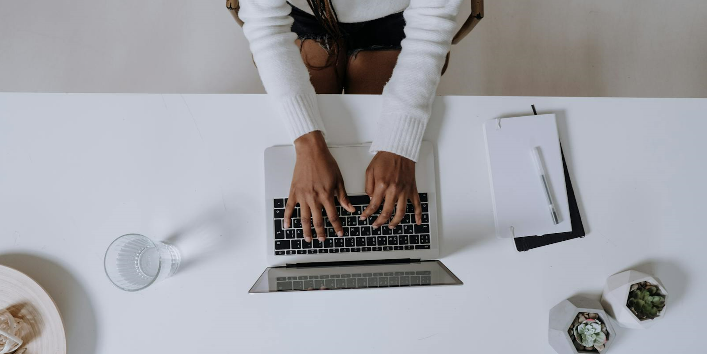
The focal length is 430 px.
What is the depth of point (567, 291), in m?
0.772
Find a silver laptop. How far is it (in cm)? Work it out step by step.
Position in the image: (358, 238)
Endpoints: (267, 228), (438, 240)
Apparent span = √((438 - 267)² + (240 - 228)²) = 171 px
True span ≈ 29.7 cm
Depth = focal length · true span / apparent span = 430 · 29.7 / 171 = 74.7 cm
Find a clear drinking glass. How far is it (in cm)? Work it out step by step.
Position in the image: (139, 261)
Endpoints: (103, 264), (180, 259)
Apparent span = √((180 - 103)² + (264 - 259)²) = 77 px
True span ≈ 13.1 cm
Depth = focal length · true span / apparent span = 430 · 13.1 / 77 = 73.2 cm
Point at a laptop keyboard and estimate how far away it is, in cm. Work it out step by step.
Position in the image: (353, 231)
Endpoints: (275, 234), (429, 228)
Apparent span = √((429 - 275)² + (234 - 228)²) = 154 px
True span ≈ 26.8 cm
Depth = focal length · true span / apparent span = 430 · 26.8 / 154 = 74.8 cm
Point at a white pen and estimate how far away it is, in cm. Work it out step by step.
Position in the image: (544, 182)
Endpoints: (534, 147), (556, 224)
Apparent span = √((556 - 534)² + (224 - 147)²) = 80 px
True span ≈ 14.4 cm
Depth = focal length · true span / apparent span = 430 · 14.4 / 80 = 77.4 cm
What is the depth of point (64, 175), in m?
0.757
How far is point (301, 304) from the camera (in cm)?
75.2
